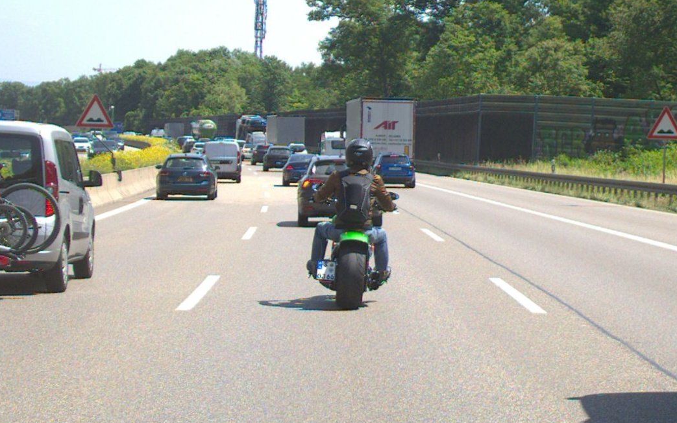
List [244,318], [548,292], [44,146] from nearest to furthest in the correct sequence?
[244,318] < [44,146] < [548,292]

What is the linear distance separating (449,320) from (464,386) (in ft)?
17.9

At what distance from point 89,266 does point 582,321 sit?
7617 mm

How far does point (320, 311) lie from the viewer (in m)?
21.2

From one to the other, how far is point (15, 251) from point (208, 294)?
2.59m

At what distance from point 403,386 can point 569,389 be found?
110 cm

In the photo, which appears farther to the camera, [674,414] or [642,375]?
[642,375]

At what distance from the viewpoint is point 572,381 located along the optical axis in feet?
49.4

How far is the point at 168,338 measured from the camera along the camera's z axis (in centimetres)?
1807

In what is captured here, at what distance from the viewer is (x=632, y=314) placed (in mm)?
21321

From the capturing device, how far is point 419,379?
15062 millimetres

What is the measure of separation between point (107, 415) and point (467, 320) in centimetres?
799

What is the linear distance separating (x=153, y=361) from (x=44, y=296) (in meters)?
7.12

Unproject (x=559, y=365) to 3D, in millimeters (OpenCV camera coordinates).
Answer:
(1609, 1115, 16184)

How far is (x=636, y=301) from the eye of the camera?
2350 cm

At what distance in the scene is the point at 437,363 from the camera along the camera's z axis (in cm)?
1615

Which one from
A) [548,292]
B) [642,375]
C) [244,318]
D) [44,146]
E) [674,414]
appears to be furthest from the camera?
[548,292]

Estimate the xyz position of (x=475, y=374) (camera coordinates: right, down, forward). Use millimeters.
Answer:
(949, 1125, 15434)

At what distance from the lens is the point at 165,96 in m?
68.2

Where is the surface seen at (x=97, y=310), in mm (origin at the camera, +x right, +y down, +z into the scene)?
(-2305, 939, 21344)

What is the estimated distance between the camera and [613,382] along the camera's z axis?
49.0ft

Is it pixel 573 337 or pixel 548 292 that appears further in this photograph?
pixel 548 292

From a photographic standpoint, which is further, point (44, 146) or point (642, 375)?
point (44, 146)
